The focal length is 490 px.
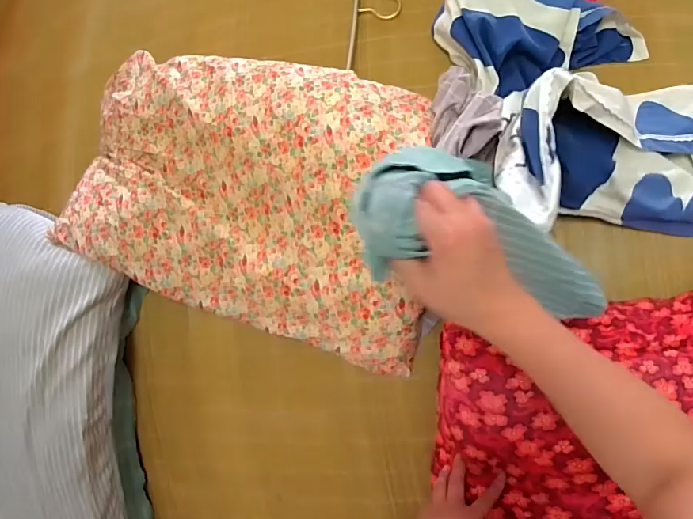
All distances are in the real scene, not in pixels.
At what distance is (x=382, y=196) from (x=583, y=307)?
272 mm

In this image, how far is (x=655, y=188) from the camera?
22.78 inches

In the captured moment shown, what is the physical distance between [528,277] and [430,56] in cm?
44.4

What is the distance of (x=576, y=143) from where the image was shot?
607 mm

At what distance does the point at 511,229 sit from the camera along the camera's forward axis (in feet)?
1.479

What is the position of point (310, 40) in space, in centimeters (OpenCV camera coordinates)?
(-8.1, -37.2, 79.4)

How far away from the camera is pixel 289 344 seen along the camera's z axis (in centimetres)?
74.3

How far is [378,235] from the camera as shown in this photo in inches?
14.06

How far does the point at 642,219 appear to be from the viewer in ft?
1.961

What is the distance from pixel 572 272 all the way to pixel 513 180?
13.0 cm

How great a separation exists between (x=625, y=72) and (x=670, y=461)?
0.620 meters

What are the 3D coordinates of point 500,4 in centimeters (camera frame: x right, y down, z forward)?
(21.2, -38.4, 63.4)

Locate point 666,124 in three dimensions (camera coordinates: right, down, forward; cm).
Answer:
(46.6, -19.9, 58.9)

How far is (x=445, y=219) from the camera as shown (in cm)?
36.0

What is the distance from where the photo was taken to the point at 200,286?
73.2 cm

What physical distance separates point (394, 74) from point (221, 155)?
0.303 m

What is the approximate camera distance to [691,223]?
58.2 cm

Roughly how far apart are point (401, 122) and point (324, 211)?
0.521ft
